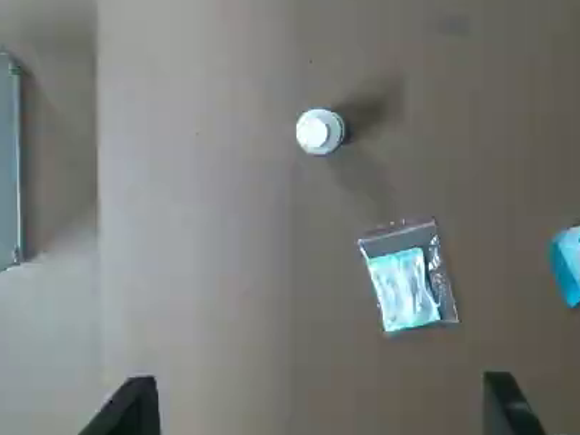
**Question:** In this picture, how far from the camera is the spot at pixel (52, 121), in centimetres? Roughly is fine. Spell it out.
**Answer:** sixty-eight centimetres

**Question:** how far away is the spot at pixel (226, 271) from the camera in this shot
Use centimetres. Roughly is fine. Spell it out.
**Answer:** sixty-seven centimetres

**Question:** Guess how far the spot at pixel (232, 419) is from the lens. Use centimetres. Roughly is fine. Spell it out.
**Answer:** seventy centimetres

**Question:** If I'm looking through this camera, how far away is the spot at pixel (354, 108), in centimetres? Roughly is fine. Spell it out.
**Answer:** sixty-one centimetres

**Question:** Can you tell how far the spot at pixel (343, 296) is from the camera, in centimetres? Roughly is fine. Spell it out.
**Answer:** sixty-five centimetres

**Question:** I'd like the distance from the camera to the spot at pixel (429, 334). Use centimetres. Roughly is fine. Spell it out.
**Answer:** sixty-four centimetres

